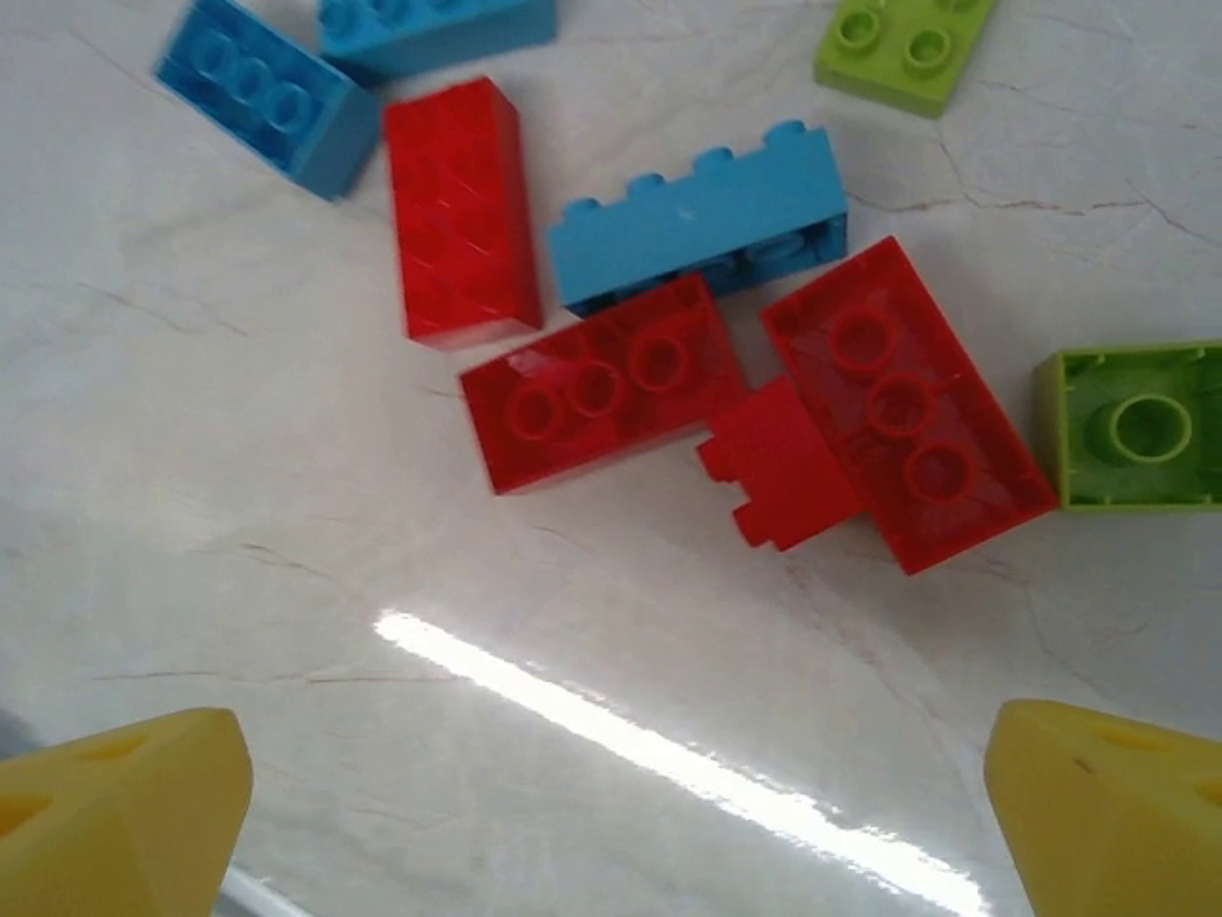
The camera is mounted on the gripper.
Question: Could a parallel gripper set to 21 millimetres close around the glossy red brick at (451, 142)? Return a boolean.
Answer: false

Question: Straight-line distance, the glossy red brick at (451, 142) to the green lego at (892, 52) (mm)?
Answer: 108

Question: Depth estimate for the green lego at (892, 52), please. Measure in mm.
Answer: 169

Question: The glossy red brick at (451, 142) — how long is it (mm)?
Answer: 65

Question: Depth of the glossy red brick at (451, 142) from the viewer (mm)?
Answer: 192

